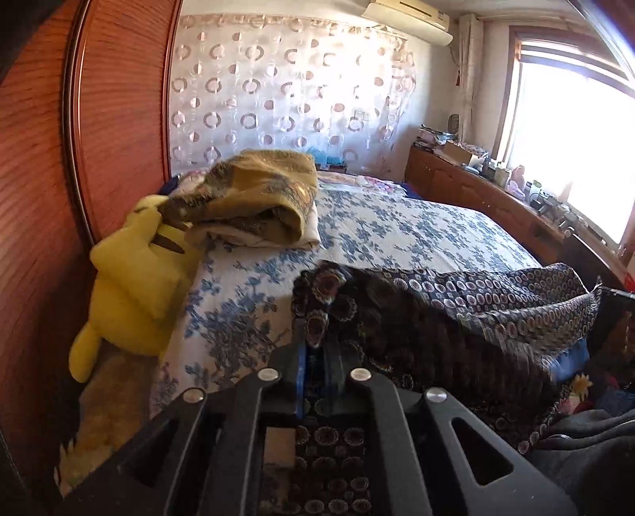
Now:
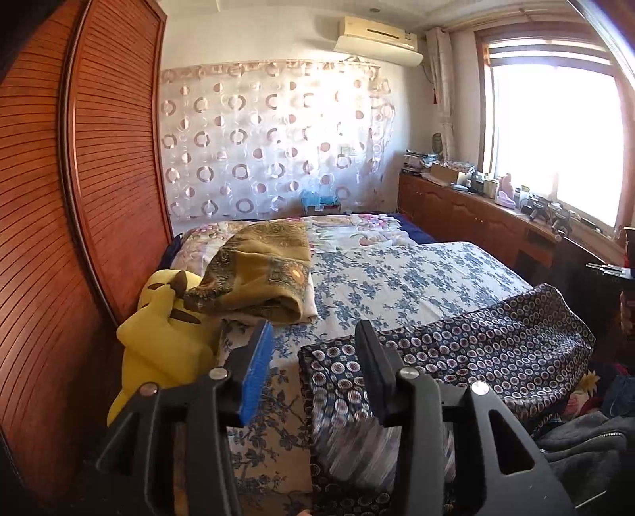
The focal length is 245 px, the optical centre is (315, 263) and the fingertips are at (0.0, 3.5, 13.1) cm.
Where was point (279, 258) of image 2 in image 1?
[284, 175]
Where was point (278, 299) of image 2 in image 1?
[277, 211]
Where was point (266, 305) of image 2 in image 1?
[260, 219]
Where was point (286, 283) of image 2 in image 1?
[289, 195]
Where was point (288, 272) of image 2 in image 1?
[292, 186]
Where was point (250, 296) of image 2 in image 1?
[244, 203]
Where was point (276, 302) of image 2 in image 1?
[273, 215]
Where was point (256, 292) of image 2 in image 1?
[252, 200]
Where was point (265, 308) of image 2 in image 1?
[259, 223]
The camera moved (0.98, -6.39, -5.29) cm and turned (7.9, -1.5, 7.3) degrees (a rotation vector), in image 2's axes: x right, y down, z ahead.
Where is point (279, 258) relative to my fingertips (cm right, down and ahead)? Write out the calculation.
Match in image 1: (284, 175)
Lens distortion: too large to triangulate
Estimated depth: about 39.1 cm
Right of the camera = (x - centre x) * depth / focal length = (279 - 315) * 39.1 / 245 = -5.7 cm
Down from the camera = (y - centre y) * depth / focal length = (258 - 263) * 39.1 / 245 = -0.8 cm
Offset = (right, down, depth) - fingertips = (-5.7, -0.8, 39.1) - (0.0, 3.5, 13.1) = (-5.7, -4.3, 26.0) cm
Between the fingers? no
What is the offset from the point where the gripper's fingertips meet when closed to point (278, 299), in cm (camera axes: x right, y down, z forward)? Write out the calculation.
Match in image 1: (277, 211)
Lens distortion: small
Without the rotation = (277, 211) rotated by (-7.9, 1.5, -7.3) degrees = (280, 250)
Shift in y = 250 - 299 = -49 px
Pixels from centre = 250 - 263 = -13 px
Depth = (focal length * move down - pixels from centre * move ahead) / shift = (245 * (-6.39) - (-13) * (-5.29)) / (-49) = (-1565.55 - 68.77) / (-49) = -1634.32 / (-49) = 33.4 cm
Right of the camera = (x - centre x) * depth / focal length = (278 - 315) * 33.4 / 245 = -5.0 cm
Down from the camera = (y - centre y) * depth / focal length = (299 - 263) * 33.4 / 245 = 4.9 cm
Offset = (right, down, depth) - fingertips = (-5.0, 4.9, 33.4) - (0.0, 3.5, 13.1) = (-5.0, 1.4, 20.3) cm
Between the fingers? no
